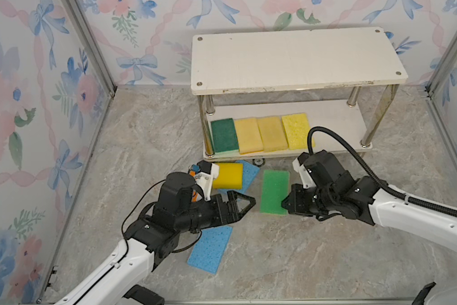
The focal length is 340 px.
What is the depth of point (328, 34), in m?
0.87
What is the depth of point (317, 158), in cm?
67.9
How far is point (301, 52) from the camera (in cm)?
82.9
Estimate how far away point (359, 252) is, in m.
0.87
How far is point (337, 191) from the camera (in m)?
0.66
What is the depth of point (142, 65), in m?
1.20
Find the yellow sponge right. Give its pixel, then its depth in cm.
(250, 139), 98.4 cm
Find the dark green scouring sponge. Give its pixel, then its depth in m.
(223, 132), 0.999 m
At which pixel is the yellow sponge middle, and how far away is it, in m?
(273, 138), 0.990 m
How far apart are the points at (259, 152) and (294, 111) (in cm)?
19.3
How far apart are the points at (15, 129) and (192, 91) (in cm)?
40.8
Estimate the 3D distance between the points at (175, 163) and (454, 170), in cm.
85.7
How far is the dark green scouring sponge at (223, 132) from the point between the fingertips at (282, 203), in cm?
28.3
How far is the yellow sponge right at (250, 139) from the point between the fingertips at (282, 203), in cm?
22.1
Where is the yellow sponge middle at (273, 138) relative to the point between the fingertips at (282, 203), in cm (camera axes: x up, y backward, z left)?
15.8, -14.0, 1.5
